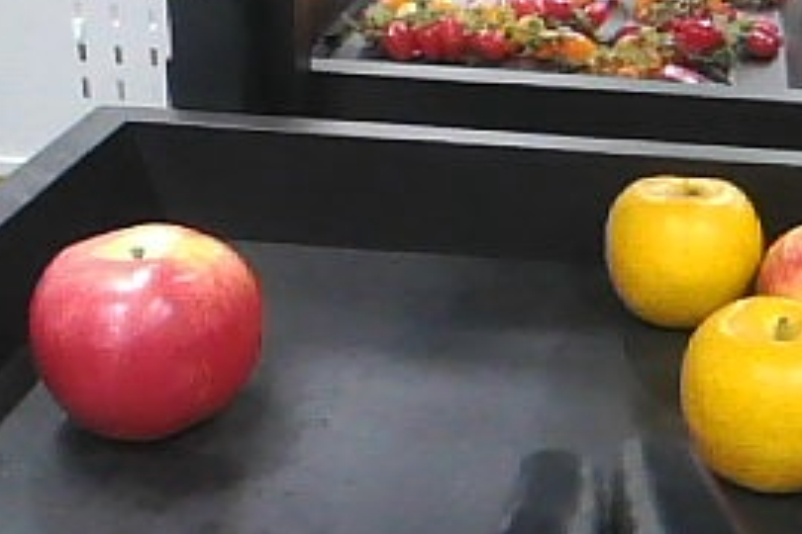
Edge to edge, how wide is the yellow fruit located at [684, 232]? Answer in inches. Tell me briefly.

The real-world width of the yellow fruit located at [684, 232] is close to 3.1 inches.

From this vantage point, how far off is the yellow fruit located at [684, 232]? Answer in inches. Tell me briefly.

The yellow fruit located at [684, 232] lies at roughly 28.9 inches from the camera.

